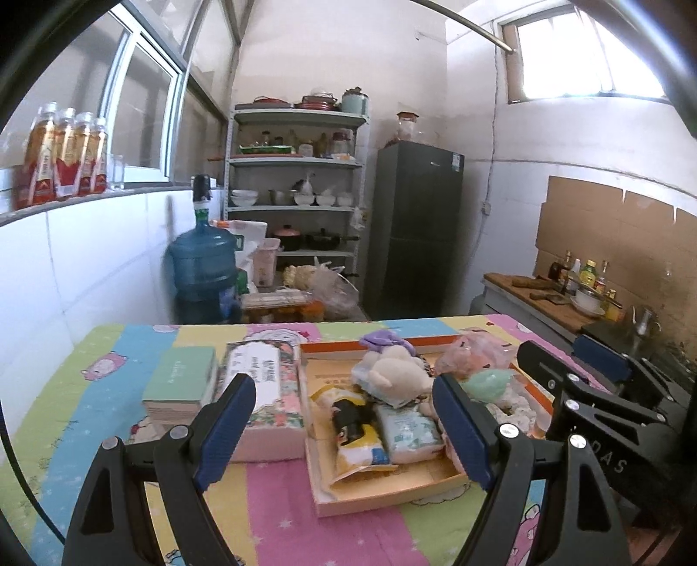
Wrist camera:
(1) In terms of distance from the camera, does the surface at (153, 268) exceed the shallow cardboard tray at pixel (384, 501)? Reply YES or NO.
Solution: YES
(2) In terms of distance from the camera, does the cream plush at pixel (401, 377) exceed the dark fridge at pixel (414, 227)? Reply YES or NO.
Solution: NO
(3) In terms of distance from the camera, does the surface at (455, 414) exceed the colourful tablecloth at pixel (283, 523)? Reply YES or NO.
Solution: NO
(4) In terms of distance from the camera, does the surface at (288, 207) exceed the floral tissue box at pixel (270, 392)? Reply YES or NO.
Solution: YES
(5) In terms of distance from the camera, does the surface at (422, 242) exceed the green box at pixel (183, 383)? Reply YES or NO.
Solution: YES
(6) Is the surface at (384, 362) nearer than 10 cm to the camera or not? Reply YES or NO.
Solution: NO
